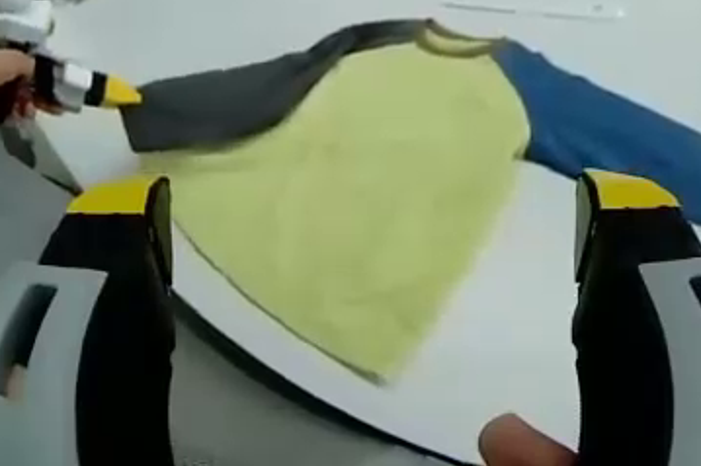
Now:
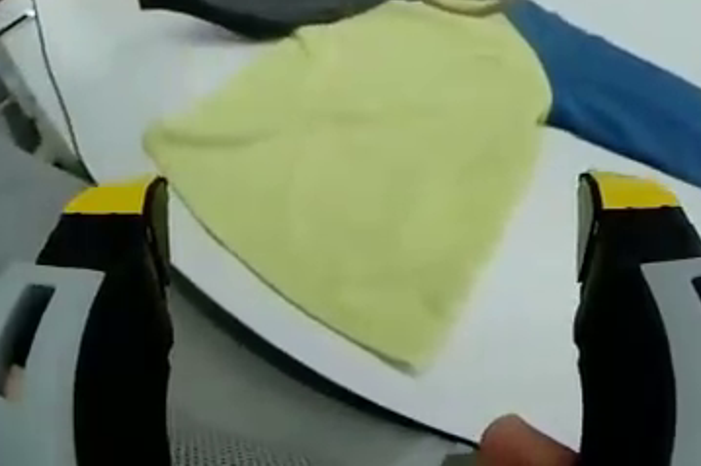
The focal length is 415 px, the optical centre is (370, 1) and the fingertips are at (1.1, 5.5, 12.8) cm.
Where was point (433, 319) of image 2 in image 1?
[405, 336]
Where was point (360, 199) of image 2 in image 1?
[342, 225]
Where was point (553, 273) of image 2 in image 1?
[523, 297]
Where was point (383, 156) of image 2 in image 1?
[367, 187]
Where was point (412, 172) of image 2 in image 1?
[394, 202]
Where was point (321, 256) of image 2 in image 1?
[303, 276]
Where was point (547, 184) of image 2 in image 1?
[523, 214]
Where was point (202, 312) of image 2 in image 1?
[188, 327]
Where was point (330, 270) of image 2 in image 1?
[311, 289]
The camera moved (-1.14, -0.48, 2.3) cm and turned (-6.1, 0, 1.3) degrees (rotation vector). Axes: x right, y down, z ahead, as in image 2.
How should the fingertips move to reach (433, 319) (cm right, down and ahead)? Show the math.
In image 1: (405, 336)
Lens distortion: too large to triangulate
Depth: about 20.7 cm
Right of the camera: about 4.0 cm
Down from the camera: about 20.5 cm
Offset = (right, down, depth) - fingertips = (4.0, 20.5, 20.7) - (1.1, 5.5, 12.8) = (2.9, 15.0, 7.9) cm
Between the fingers? no
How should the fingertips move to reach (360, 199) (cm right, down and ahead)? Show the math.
In image 1: (342, 225)
Lens distortion: too large to triangulate
Depth: about 30.9 cm
Right of the camera: about -0.9 cm
Down from the camera: about 16.1 cm
Offset = (right, down, depth) - fingertips = (-0.9, 16.1, 30.9) - (1.1, 5.5, 12.8) = (-2.0, 10.6, 18.1) cm
Between the fingers? no
